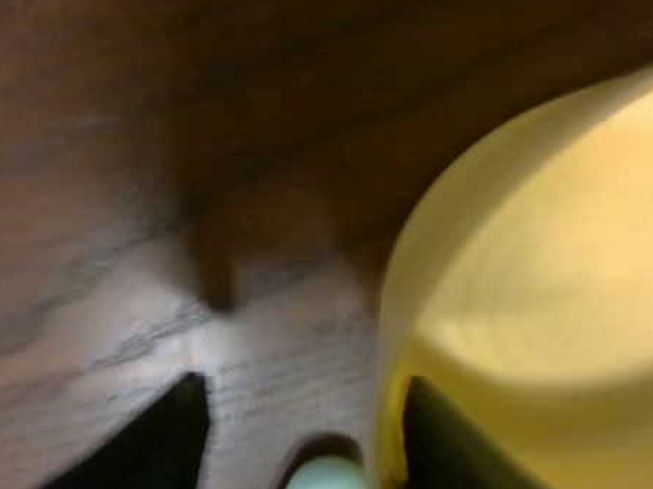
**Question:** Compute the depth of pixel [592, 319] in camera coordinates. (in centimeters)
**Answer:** 11.8 cm

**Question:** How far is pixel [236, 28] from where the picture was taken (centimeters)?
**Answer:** 9.2 cm

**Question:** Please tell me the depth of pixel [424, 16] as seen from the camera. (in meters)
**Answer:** 0.096 m

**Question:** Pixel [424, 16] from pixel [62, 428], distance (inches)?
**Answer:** 5.2 in

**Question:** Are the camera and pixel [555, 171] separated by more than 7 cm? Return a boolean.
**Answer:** True

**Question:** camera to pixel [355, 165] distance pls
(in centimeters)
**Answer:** 10.4 cm

